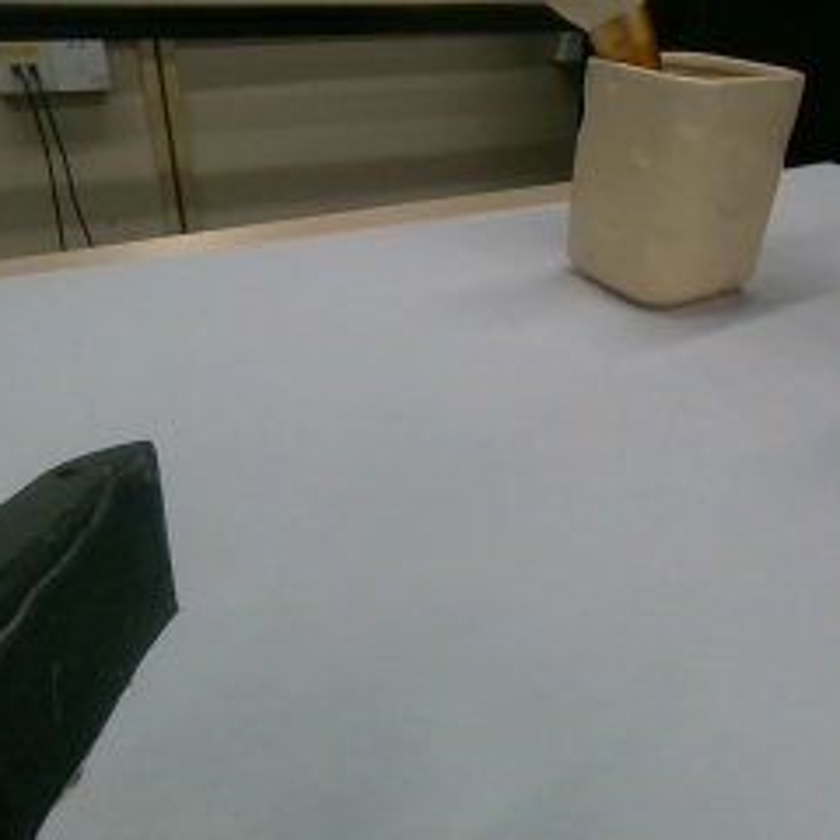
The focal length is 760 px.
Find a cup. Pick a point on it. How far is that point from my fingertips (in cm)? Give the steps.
Where the fingertips would meet: pixel (510, 471), depth ≈ 11.4 cm
Cup: pixel (680, 169), depth ≈ 33.9 cm
Ahead = object depth − fingertip depth = 33.9 − 11.4 = 22.5 cm
Right of the fingertips ≈ 9.6 cm
Down from the fingertips ≈ -12.0 cm
Total distance = √(ahead² + right² + down²) = √(22.5² + 9.6² + (-12.0)²) = 27.2 cm
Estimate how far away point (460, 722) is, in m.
0.18
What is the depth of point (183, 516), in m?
0.24
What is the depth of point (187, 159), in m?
1.44
